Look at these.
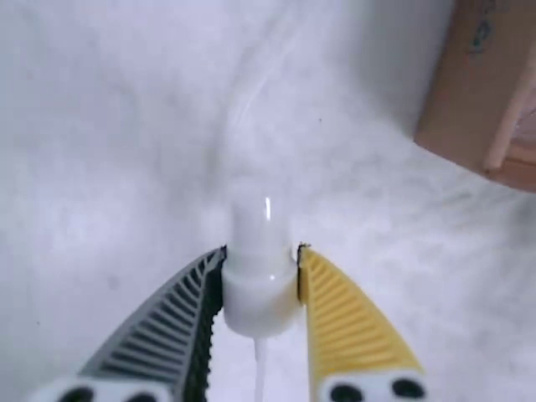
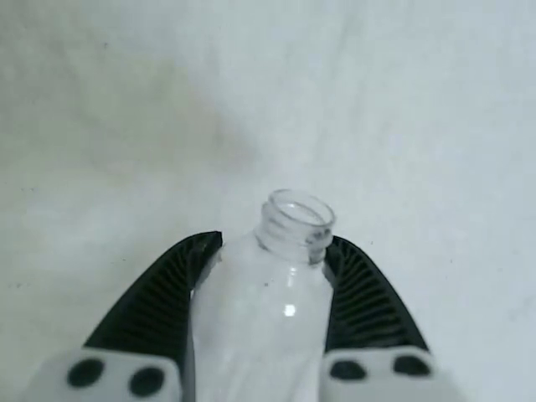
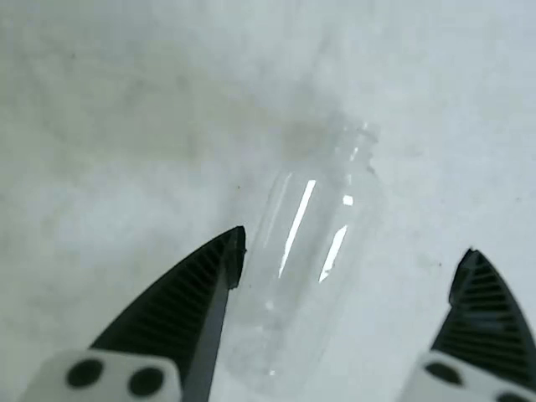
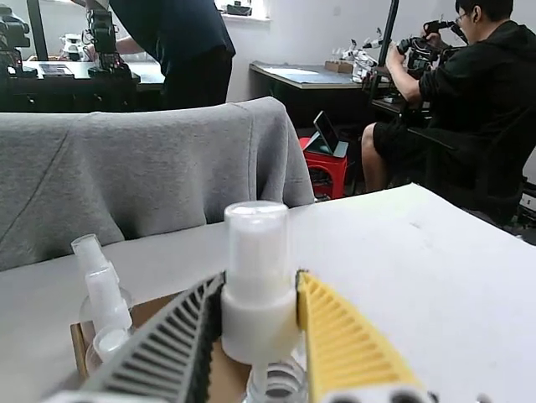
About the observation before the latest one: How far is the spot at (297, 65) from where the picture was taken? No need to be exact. 149 mm
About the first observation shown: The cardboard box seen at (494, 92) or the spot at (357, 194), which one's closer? the cardboard box seen at (494, 92)
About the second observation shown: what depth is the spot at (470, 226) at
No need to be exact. 182 mm
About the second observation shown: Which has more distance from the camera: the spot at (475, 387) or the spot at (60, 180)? the spot at (475, 387)
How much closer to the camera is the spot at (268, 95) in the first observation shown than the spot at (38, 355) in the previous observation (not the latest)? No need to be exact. 23 mm
